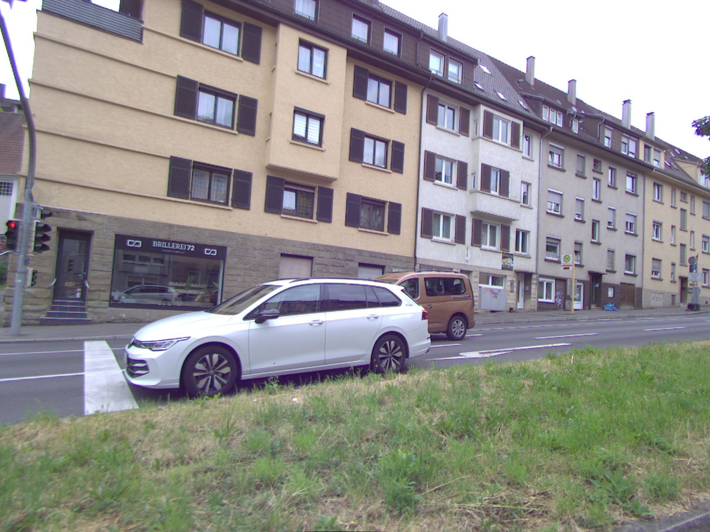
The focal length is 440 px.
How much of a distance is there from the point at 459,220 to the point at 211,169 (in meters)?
13.4

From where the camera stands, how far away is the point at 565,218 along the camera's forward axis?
2969cm

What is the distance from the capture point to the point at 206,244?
1703cm

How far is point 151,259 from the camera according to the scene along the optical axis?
20.2m

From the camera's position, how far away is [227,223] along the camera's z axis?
1745 cm

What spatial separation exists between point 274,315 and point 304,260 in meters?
13.8

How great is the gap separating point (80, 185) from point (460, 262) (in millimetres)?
18113

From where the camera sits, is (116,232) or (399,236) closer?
(116,232)

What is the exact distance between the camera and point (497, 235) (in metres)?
26.2

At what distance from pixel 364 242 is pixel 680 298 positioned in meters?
32.9

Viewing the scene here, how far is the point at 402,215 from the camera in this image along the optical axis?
2222 centimetres

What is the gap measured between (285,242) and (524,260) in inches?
632

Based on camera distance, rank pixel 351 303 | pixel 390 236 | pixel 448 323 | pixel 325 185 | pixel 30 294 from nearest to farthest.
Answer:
1. pixel 351 303
2. pixel 448 323
3. pixel 30 294
4. pixel 325 185
5. pixel 390 236

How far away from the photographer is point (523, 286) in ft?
89.9

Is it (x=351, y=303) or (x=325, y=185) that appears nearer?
(x=351, y=303)

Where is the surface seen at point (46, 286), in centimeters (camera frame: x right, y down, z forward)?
(-1022, 65, 1422)

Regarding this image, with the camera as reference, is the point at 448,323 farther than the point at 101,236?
No

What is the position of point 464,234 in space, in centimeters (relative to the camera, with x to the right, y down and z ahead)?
(610, -167, 2461)

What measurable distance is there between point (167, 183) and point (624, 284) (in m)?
32.8

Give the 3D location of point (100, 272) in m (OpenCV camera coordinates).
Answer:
(-8.90, 0.22, 15.01)

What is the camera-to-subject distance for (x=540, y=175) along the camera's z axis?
28.4 meters

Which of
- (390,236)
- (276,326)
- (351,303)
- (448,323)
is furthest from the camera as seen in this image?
(390,236)

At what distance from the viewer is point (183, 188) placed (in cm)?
1655
